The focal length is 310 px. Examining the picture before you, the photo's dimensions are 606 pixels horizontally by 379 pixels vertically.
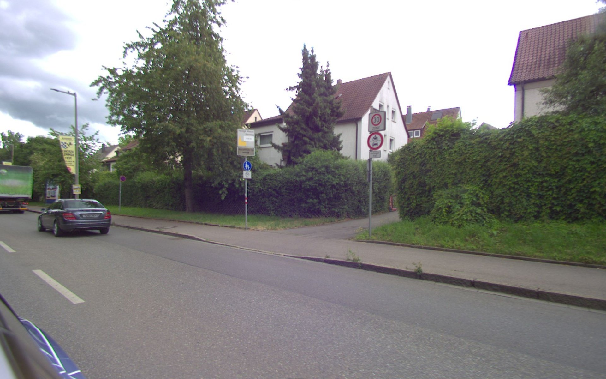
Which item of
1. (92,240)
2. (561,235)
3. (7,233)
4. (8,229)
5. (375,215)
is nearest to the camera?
(561,235)

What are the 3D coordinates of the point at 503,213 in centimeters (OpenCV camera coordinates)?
(608, 71, 932)

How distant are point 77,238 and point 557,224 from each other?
594 inches

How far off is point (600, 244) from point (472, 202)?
118 inches

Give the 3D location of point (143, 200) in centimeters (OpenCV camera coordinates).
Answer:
(-1427, 110, 2897)

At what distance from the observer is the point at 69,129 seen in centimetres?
3734

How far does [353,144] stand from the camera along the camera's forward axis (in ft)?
82.6

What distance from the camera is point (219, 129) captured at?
52.8ft

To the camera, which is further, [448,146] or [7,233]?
[7,233]

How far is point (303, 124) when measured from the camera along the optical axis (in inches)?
696

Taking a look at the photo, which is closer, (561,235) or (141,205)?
(561,235)

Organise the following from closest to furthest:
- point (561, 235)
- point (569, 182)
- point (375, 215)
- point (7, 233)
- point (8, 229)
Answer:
point (561, 235), point (569, 182), point (7, 233), point (8, 229), point (375, 215)

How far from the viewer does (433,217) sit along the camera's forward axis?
10201 mm

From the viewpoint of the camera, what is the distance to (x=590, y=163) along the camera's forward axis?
7.99 metres

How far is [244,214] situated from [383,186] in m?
9.14

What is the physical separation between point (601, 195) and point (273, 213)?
1300 centimetres

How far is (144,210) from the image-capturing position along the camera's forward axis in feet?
80.7

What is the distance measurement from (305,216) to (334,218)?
5.23ft

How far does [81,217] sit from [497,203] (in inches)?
533

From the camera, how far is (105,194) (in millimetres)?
34089

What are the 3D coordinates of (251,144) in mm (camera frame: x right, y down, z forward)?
(-2011, -1817, 13540)

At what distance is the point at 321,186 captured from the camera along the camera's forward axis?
16.1 meters
